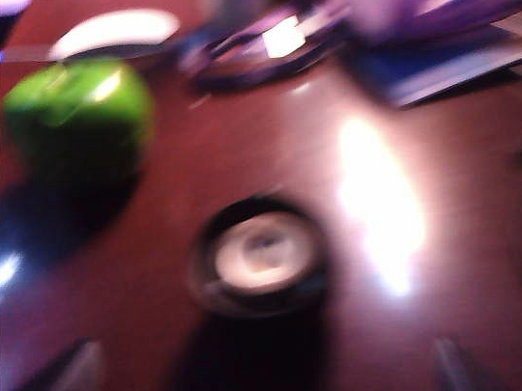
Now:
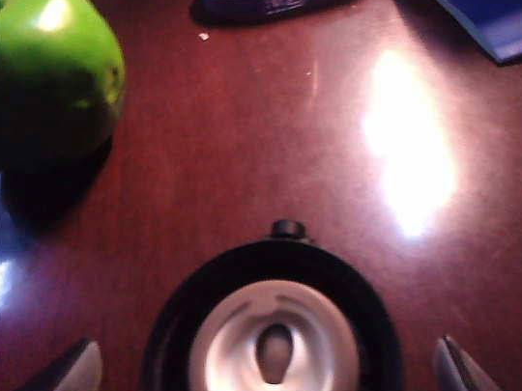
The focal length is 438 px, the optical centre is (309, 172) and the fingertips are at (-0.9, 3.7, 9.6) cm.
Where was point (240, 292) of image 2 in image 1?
[243, 224]
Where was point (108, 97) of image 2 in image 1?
[140, 140]
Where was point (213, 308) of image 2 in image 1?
[228, 234]
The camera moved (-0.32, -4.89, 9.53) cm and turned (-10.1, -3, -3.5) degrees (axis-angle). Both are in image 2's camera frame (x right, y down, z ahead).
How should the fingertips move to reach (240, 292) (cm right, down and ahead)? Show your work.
Same point in image 1: (243, 224)
Lens distortion: small
Without the rotation = (243, 224) rotated by (10.1, 3, 3.5) degrees = (266, 143)
Disparity in y = 143 − 292 = -149 px
Pixels from centre = 143 − 172 = -29 px
Depth = (focal length × move down − pixels from centre × move ahead) ÷ disparity = (438 × (-4.89) − (-29) × 9.53) ÷ (-149) = (-2141.82 − (-276.37)) ÷ (-149) = -1865.45 ÷ (-149) = 12.5 cm
Right of the camera = (x − centre x) × depth ÷ focal length = (240 − 309) × 12.5 ÷ 438 = -2.0 cm
Down from the camera = (y − centre y) × depth ÷ focal length = (292 − 172) × 12.5 ÷ 438 = 3.4 cm
Offset = (right, down, depth) − fingertips = (-2.0, 3.4, 12.5) − (-0.9, 3.7, 9.6) = (-1.1, -0.3, 2.9) cm
Between the fingers? no
